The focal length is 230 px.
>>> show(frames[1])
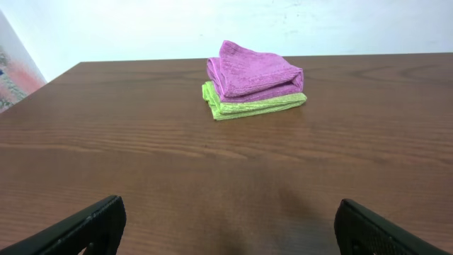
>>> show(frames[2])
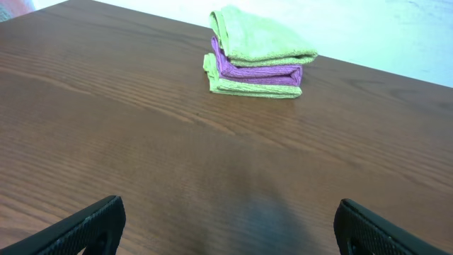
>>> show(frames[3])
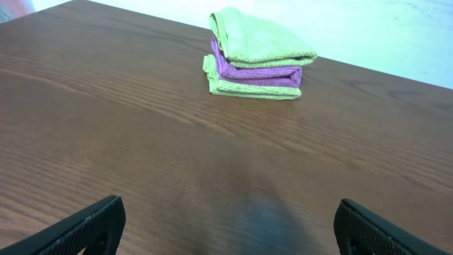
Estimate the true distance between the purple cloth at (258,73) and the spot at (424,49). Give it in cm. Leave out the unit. 45.2
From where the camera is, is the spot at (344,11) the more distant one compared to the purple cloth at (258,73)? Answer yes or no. Yes
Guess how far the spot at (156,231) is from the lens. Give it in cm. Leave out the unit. 21.9
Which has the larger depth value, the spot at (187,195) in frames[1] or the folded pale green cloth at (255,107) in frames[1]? folded pale green cloth at (255,107) in frames[1]
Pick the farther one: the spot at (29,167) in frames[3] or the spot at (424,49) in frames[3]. spot at (424,49) in frames[3]
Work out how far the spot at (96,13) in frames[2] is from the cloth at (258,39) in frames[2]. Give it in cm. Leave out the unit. 44.1
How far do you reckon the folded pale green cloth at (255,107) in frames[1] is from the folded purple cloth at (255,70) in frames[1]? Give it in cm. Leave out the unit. 5.9
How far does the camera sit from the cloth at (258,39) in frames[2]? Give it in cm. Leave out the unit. 36.7
